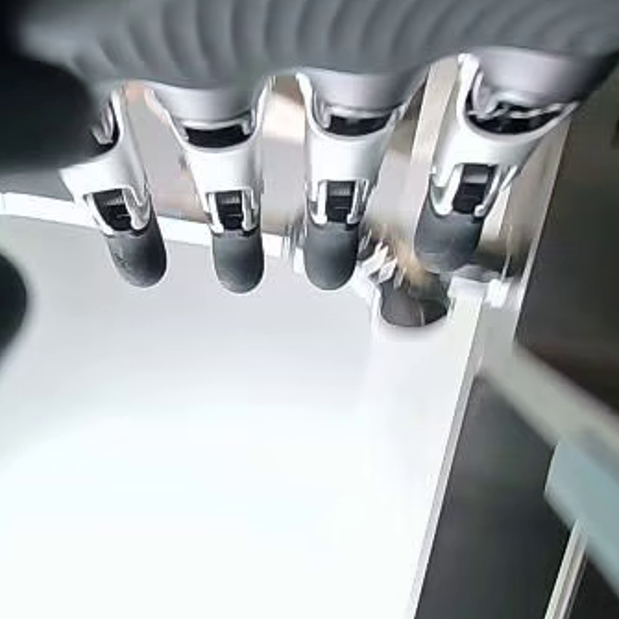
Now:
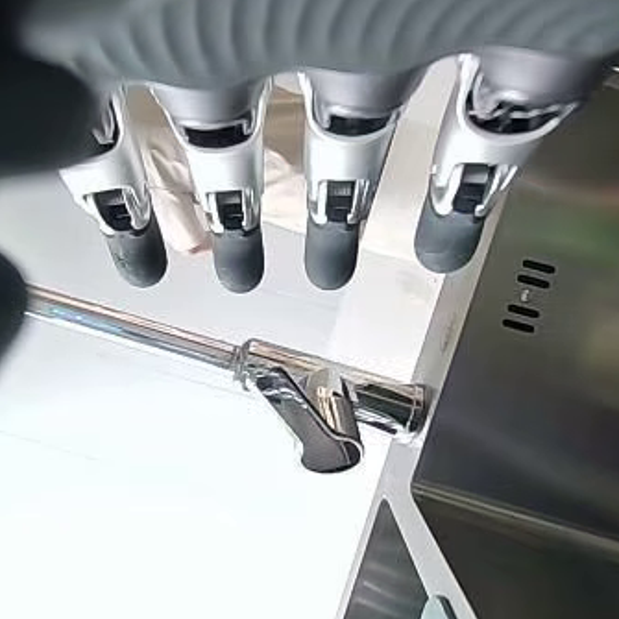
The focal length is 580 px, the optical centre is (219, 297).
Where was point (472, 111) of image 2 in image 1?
on the gripper
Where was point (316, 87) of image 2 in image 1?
on the gripper
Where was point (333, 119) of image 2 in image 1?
on the gripper
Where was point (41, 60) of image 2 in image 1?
on the gripper
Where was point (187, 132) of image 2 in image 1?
on the gripper
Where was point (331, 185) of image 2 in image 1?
on the gripper
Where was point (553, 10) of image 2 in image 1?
on the gripper
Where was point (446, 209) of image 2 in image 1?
on the gripper
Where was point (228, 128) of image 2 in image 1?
on the gripper
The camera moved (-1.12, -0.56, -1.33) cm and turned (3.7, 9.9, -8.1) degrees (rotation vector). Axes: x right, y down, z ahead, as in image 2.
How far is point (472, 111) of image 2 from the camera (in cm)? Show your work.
In image 1: it moves with the camera, so can't triangulate
Estimated depth: about 10.4 cm
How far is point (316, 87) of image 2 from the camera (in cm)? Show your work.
In image 1: it moves with the camera, so can't triangulate
Estimated depth: about 11.0 cm
